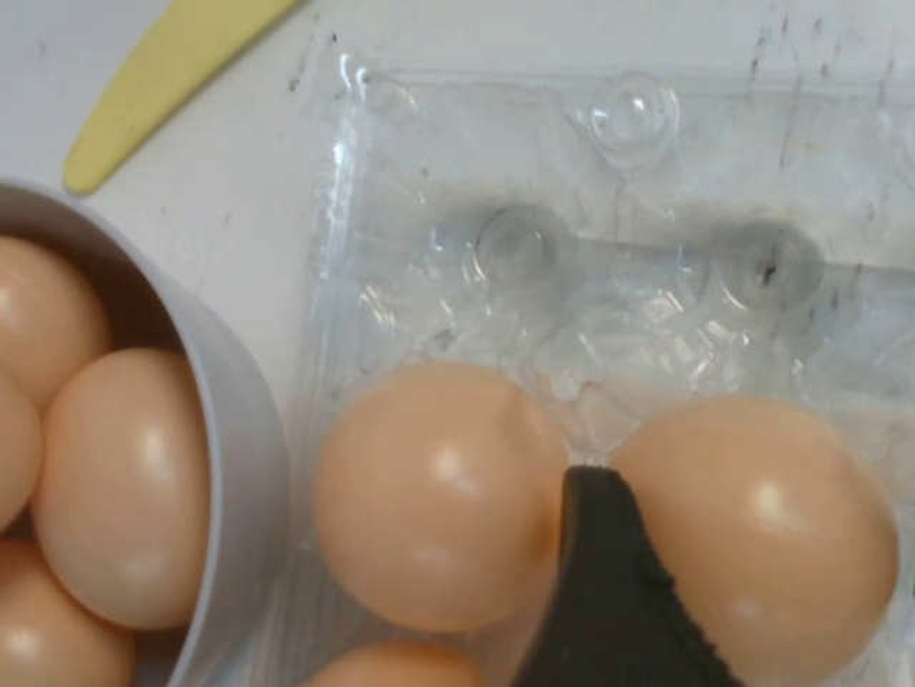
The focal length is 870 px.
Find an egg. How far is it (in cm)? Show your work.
Pixel: (122, 494)
Edges: (114, 622), (128, 350)
Size in the image = √((128 − 114)² + (622 − 350)²) = 272 px
Physical size ≈ 4.8 cm
Distance from the camera = focal length × physical size ÷ size in the image = 870 × 4.8 ÷ 272 = 15.4 cm
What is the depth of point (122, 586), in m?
0.146
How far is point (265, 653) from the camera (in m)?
0.175
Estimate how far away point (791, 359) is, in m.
0.153
